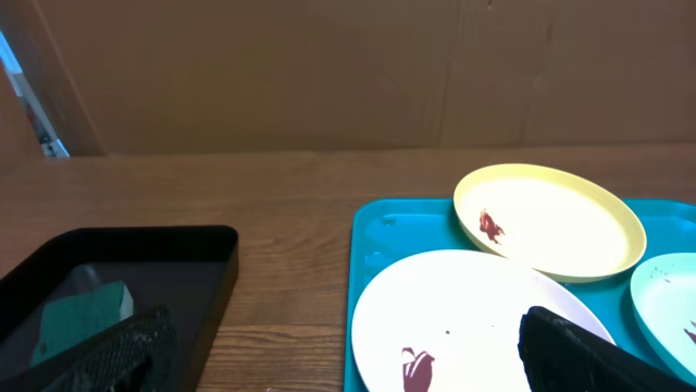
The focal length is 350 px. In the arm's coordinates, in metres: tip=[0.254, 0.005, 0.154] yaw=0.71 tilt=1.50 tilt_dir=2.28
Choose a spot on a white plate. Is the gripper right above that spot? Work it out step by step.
White plate: pixel (468, 316)
Where the gripper would land: below the image
Error right in the image ≈ 0.099 m
Error up in the image ≈ 0.141 m
Image right, in the arm's axes = (cos(yaw), sin(yaw)) = (cos(0.71), sin(0.71)) = (0.758, 0.652)
Image up, in the arm's axes = (-sin(yaw), cos(yaw)) = (-0.652, 0.758)
Move = error right * image right + error up * image up = 0.099 * (0.758, 0.652) + 0.141 * (-0.652, 0.758) = (-0.017, 0.171) m
Target = tip + move = (0.254, 0.005) + (-0.017, 0.171) = (0.237, 0.176) m
Distance to move = sqrt((-0.017)^2 + 0.171^2) = 0.172 m
Lined up (within 0.02 m)? 0.172 >= 0.02, so no
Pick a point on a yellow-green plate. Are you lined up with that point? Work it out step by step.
Yellow-green plate: pixel (549, 221)
Where the gripper would land: below the image
Error right in the image ≈ 0.229 m
Error up in the image ≈ 0.273 m
Image right, in the arm's axes = (cos(yaw), sin(yaw)) = (cos(0.71), sin(0.71)) = (0.758, 0.652)
Image up, in the arm's axes = (-sin(yaw), cos(yaw)) = (-0.652, 0.758)
Move = error right * image right + error up * image up = 0.229 * (0.758, 0.652) + 0.273 * (-0.652, 0.758) = (-0.004, 0.356) m
Target = tip + move = (0.254, 0.005) + (-0.004, 0.356) = (0.250, 0.361) m
Distance to move = sqrt((-0.004)^2 + 0.356^2) = 0.356 m
Lined up (within 0.02 m)? 0.356 >= 0.02, so no
